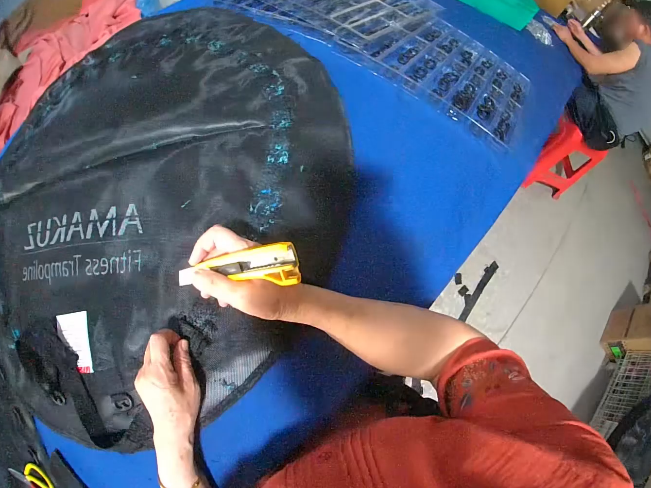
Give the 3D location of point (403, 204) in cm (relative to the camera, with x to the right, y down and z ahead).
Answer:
(12.0, -6.1, 44.3)

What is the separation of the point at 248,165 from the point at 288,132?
0.082 meters

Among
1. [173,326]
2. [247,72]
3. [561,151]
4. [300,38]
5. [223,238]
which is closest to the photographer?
[223,238]

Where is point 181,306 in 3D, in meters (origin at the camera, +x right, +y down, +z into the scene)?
(-0.196, 0.081, 0.360)

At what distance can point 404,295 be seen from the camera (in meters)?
0.421

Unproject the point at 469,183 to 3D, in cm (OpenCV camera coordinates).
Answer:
(25.4, -11.1, 48.1)

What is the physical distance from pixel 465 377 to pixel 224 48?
0.703 meters

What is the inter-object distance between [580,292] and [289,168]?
5.293 feet

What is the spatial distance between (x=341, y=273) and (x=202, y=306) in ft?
0.644

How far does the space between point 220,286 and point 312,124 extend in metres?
0.296

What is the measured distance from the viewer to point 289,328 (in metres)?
0.377

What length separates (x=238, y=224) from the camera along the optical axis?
1.330ft

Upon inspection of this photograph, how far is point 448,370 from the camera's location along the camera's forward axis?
0.967ft

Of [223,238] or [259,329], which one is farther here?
[259,329]

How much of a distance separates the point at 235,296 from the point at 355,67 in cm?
49.7

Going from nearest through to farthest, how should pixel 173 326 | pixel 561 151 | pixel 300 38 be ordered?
pixel 173 326 < pixel 300 38 < pixel 561 151

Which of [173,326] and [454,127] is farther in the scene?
[454,127]

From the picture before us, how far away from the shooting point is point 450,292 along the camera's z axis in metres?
1.161

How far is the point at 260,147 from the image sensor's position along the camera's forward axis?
0.432 meters

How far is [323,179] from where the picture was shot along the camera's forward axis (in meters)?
0.425

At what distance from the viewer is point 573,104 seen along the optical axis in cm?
82.6

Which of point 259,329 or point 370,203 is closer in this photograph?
point 259,329

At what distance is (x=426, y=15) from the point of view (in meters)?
0.554
